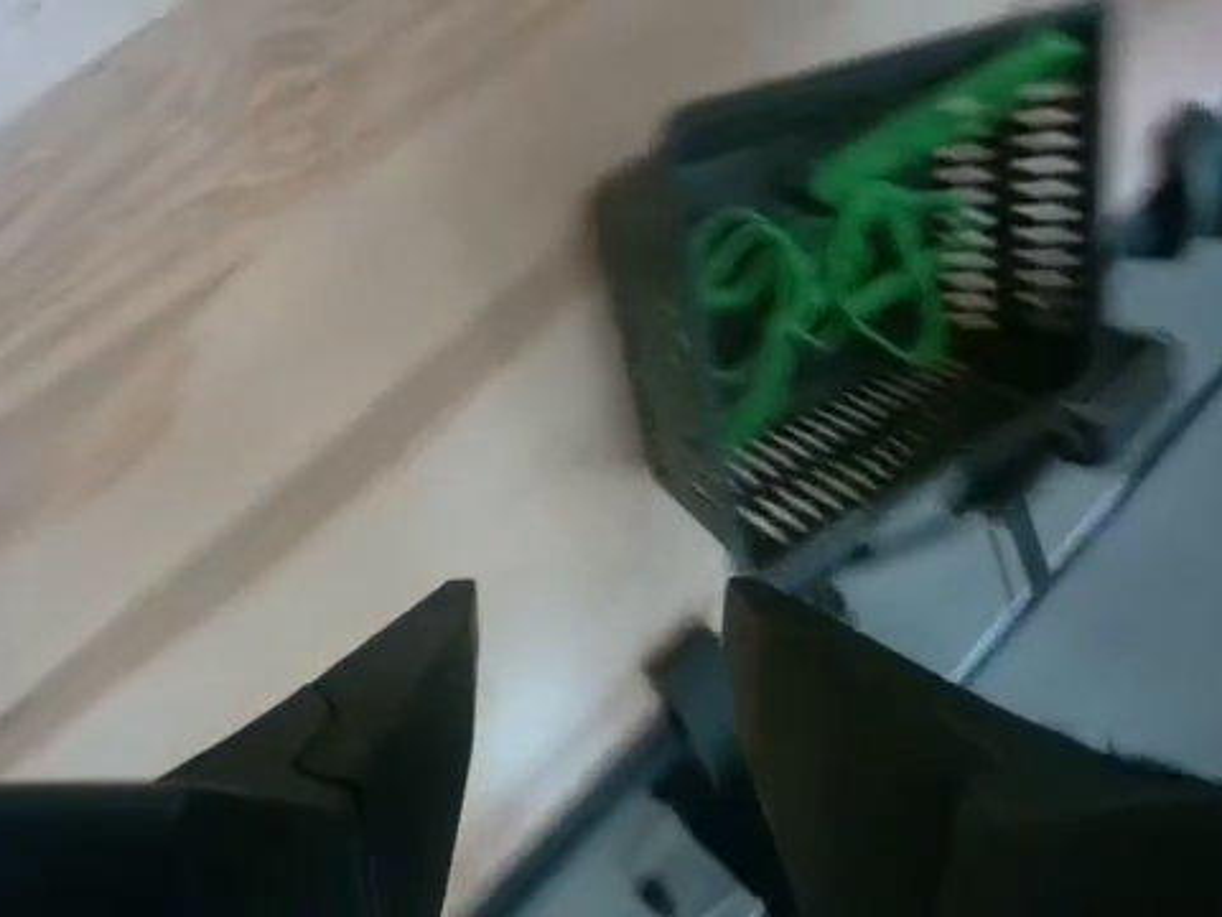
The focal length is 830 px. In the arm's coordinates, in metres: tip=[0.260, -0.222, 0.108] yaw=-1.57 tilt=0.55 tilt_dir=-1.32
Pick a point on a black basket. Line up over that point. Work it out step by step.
Black basket: at (889, 419)
Where the gripper would land: (337, 455)
Gap right in the picture ≈ 0.171 m
Gap up in the picture ≈ 0.000 m
Picture right, in the arm's axes = (cos(yaw), sin(yaw)) = (cos(-1.57), sin(-1.57)) = (0.001, -1.000)
Picture up, in the arm's axes = (-sin(yaw), cos(yaw)) = (1.000, 0.001)
Move = gap right × picture right + gap up × picture up = 0.171 × (0.001, -1.000) + 0.000 × (1.000, 0.001) = (0.000, -0.171) m
Target = tip + move = (0.260, -0.222) + (0.000, -0.171) = (0.260, -0.393) m
Distance to move = √(0.000² + (-0.171)²) = 0.171 m
Lined up already (within 0.02 m)? 0.171 ≥ 0.02, so no
